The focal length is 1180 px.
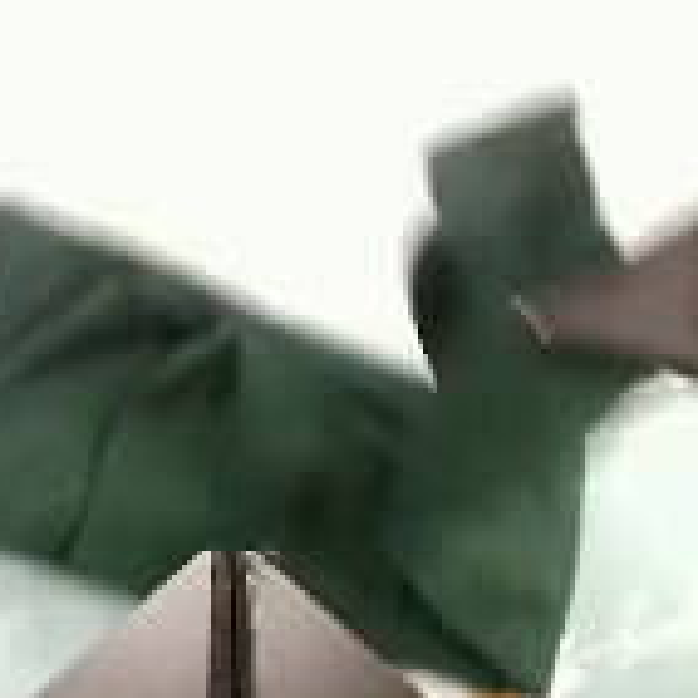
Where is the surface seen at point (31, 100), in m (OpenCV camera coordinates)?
(-0.150, -0.118, 0.556)

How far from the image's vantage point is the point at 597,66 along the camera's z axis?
2.641ft

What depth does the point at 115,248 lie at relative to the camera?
0.555m

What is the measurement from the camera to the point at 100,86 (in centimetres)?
58.0

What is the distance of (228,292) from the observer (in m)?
0.585

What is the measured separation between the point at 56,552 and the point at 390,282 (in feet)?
0.805

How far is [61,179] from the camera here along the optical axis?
1.811 feet

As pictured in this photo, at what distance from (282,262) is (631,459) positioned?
24.9 centimetres

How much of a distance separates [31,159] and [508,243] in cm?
26.0

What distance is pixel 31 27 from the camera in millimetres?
567

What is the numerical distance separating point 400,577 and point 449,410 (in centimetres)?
9.1

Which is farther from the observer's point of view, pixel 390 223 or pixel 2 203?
pixel 390 223

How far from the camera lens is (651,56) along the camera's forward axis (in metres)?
0.840

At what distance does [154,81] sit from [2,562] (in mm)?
258

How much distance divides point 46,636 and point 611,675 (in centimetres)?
32.3

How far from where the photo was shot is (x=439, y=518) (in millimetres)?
592

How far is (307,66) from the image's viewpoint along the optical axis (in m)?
0.661

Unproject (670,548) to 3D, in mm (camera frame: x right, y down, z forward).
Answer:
(188, 117, 705)

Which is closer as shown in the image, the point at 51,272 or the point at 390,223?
the point at 51,272

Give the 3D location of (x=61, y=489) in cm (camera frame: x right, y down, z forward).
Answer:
(-12.5, 6.1, 50.4)
